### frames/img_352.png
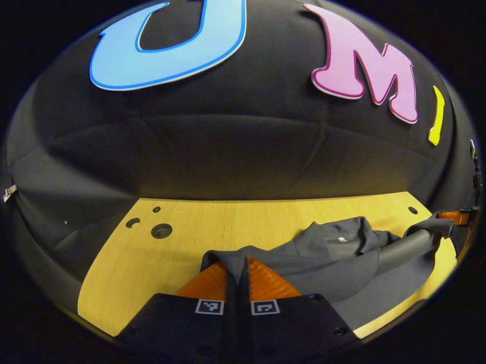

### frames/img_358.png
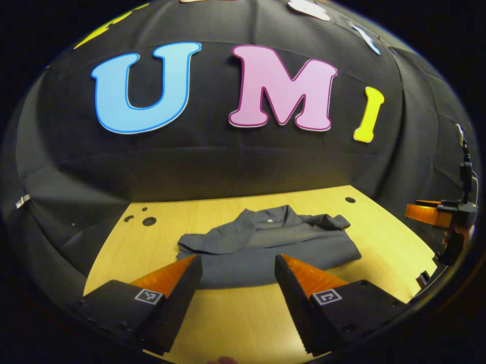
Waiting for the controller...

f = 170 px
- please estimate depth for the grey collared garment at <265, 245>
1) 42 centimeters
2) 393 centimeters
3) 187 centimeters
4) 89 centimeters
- 1) 42 centimeters
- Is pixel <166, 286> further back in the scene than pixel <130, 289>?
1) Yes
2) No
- 1) Yes
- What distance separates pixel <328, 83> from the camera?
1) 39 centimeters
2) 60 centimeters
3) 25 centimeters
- 1) 39 centimeters
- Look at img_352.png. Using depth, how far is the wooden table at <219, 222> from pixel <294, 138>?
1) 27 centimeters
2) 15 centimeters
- 1) 27 centimeters
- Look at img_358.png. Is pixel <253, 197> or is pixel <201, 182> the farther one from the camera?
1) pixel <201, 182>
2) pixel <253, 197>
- 2) pixel <253, 197>
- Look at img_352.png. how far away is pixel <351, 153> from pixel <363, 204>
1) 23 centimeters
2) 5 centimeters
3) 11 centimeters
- 1) 23 centimeters
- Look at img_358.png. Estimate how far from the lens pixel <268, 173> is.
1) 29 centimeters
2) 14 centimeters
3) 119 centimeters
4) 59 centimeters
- 4) 59 centimeters
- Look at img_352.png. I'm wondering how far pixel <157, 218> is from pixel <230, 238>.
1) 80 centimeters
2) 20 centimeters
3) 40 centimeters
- 2) 20 centimeters
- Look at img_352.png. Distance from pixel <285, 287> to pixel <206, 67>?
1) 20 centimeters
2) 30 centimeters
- 2) 30 centimeters
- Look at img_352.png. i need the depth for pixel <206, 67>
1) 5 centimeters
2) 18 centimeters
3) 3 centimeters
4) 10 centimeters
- 2) 18 centimeters
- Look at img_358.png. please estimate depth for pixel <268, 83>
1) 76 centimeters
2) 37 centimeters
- 2) 37 centimeters
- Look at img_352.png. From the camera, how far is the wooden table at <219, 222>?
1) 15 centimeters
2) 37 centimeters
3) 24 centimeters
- 2) 37 centimeters
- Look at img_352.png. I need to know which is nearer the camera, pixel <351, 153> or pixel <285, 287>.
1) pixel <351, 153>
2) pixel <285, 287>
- 2) pixel <285, 287>
